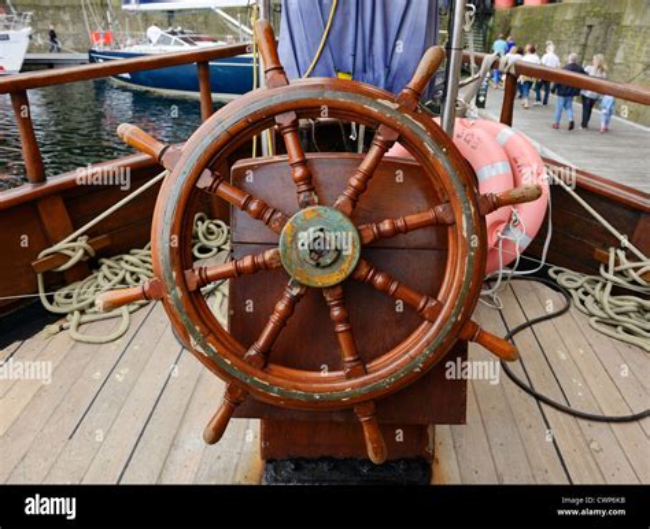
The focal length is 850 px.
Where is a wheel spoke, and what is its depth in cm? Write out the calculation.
Location: (444, 214)
Edge pixels: (359, 235), (540, 189)
Size in pixels = √((540 − 359)² + (235 − 189)²) = 187 px
Real size ≈ 47.1 cm
Depth = focal length × real size / size in pixels = 850 × 47.1 / 187 = 214.1 cm
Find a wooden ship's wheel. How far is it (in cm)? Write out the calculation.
Location: (310, 243)
Edge pixels: (261, 21), (376, 461)
Size in pixels = √((376 − 261)² + (461 − 21)²) = 455 px
Real size ≈ 115.5 cm
Depth = focal length × real size / size in pixels = 850 × 115.5 / 455 = 215.8 cm
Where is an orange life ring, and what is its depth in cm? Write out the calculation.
Location: (498, 176)
Edge pixels: (479, 119), (524, 248)
Size in pixels = √((524 − 479)² + (248 − 119)²) = 137 px
Real size ≈ 50.9 cm
Depth = focal length × real size / size in pixels = 850 × 50.9 / 137 = 315.8 cm
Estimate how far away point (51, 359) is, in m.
3.011
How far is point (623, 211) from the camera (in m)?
3.511
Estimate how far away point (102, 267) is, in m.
3.513
